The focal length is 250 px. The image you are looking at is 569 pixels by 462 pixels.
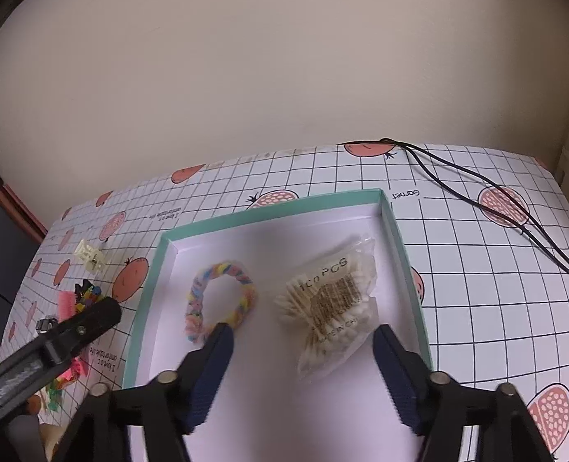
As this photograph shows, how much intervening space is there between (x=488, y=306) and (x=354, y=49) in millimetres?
332

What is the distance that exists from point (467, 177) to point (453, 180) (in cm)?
2.2

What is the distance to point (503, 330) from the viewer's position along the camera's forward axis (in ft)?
0.41

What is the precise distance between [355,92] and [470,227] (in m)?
0.24

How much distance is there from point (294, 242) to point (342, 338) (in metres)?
0.12

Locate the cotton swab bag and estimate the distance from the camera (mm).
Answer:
(331, 303), 142 mm

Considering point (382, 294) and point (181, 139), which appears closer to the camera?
point (382, 294)

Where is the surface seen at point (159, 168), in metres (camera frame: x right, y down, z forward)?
(-0.272, -0.142, 0.494)

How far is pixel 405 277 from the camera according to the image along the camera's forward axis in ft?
0.52

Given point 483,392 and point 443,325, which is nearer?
point 483,392

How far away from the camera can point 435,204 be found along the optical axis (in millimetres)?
217

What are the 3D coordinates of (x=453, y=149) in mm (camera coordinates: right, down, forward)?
(210, -110, 259)

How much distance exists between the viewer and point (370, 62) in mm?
274

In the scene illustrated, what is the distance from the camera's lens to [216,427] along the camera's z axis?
5.53 inches

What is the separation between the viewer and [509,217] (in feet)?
0.56

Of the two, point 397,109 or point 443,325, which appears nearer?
point 443,325

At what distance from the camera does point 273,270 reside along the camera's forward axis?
217mm

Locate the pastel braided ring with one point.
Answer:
(220, 294)

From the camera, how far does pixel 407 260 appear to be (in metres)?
0.15
